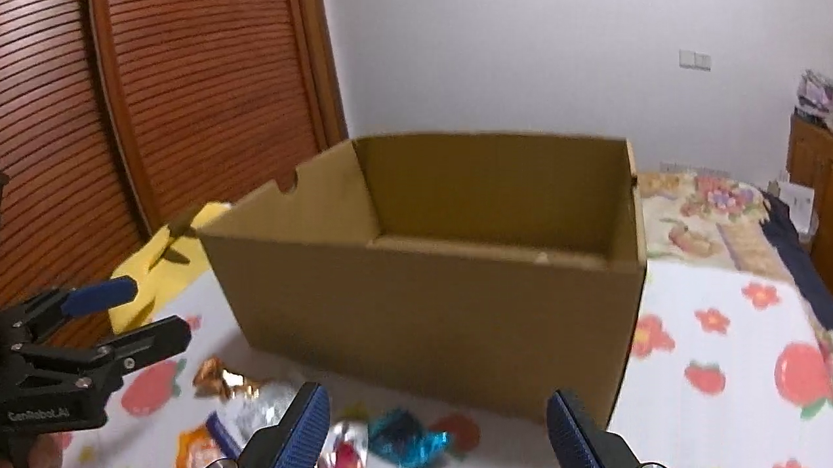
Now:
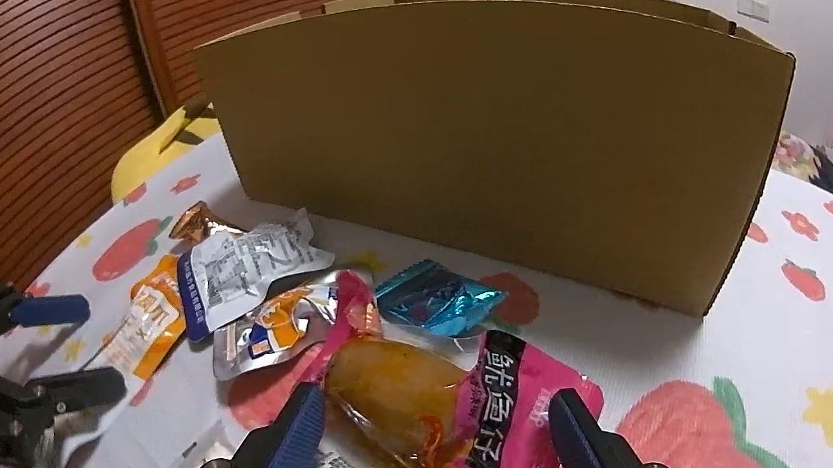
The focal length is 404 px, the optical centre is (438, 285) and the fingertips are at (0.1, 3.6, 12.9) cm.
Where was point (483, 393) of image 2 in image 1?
out of view
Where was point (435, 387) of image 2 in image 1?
out of view
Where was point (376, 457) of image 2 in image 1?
out of view
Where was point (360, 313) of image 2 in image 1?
[352, 467]
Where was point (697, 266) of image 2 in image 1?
[589, 404]
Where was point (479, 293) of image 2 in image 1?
[435, 438]
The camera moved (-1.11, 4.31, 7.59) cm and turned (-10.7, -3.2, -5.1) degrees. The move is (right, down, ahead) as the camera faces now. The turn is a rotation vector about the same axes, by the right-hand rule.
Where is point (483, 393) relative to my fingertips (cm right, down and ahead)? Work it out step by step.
Same point in image 1: out of view, so can't triangulate
Depth by eye ≈ 11.2 cm
Right of the camera = (x - centre x) · depth / focal length = (483 - 438) · 11.2 / 404 = 1.2 cm
Down from the camera = (y - centre y) · depth / focal length = (393 - 285) · 11.2 / 404 = 3.0 cm
Offset = (right, down, depth) - fingertips = (1.2, 3.0, 11.2) - (0.1, 3.6, 12.9) = (1.1, -0.6, -1.7) cm
Is that point where the fingertips would close? yes
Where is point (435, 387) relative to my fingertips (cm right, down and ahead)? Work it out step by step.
Same point in image 1: out of view, so can't triangulate
Depth by eye ≈ 11.3 cm
Right of the camera = (x - centre x) · depth / focal length = (435 - 438) · 11.3 / 404 = -0.1 cm
Down from the camera = (y - centre y) · depth / focal length = (387 - 285) · 11.3 / 404 = 2.9 cm
Offset = (right, down, depth) - fingertips = (-0.1, 2.9, 11.3) - (0.1, 3.6, 12.9) = (-0.2, -0.7, -1.6) cm
Is that point where the fingertips would close? maybe
